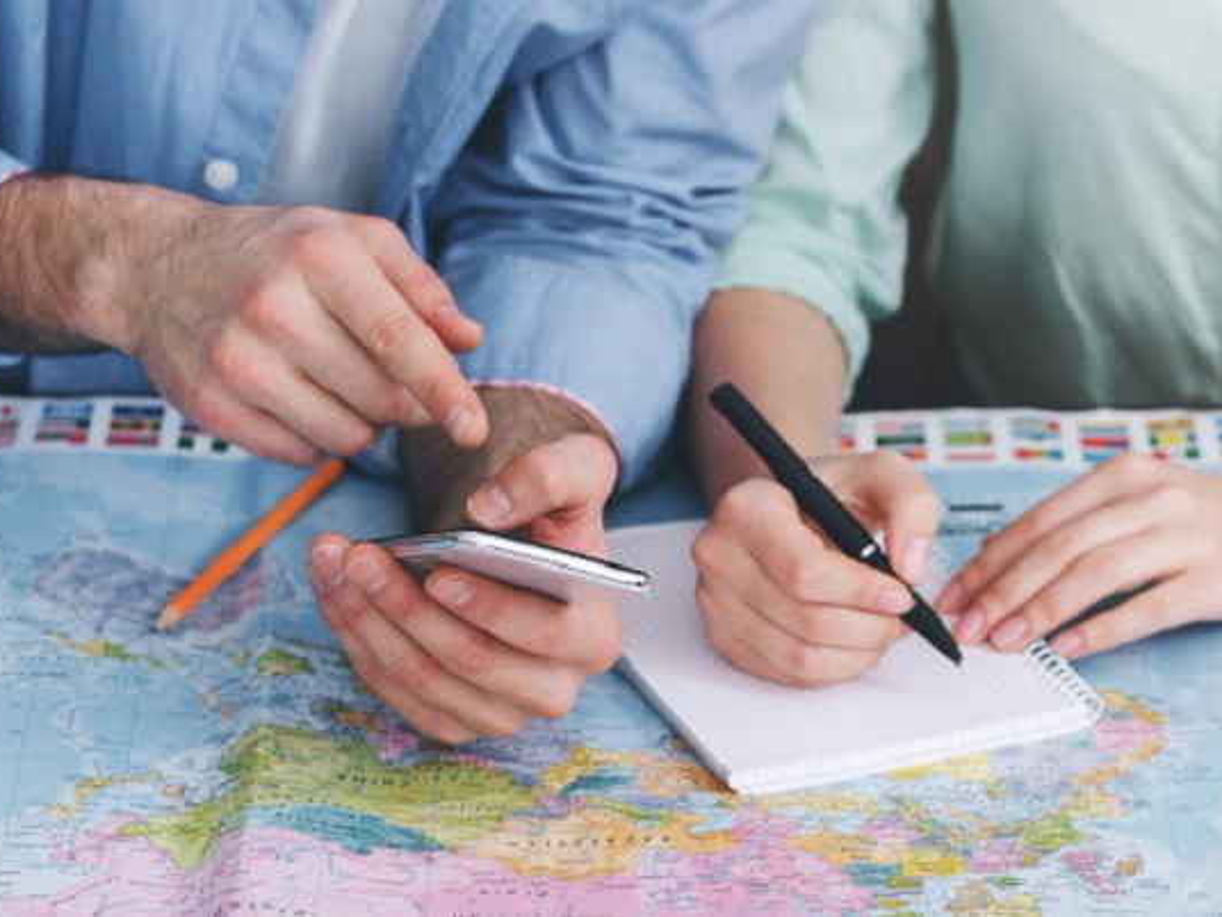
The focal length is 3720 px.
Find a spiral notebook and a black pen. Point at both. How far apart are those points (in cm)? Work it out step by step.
Spiral notebook: pixel (833, 715), depth ≈ 126.4 cm
Black pen: pixel (826, 507), depth ≈ 129.6 cm
Difference in the image plane ≈ 7.0 cm
Depth difference = 129.6 - 126.4 = 3.2 cm
Straight-line distance = √(difference in the image plane² + depth difference²) = √(7.0² + 3.2²) = 7.7 cm
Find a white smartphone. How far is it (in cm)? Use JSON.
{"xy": [516, 564], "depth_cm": 118.1}
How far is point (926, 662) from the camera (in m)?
1.306
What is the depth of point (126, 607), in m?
1.317
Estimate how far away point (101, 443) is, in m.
1.429
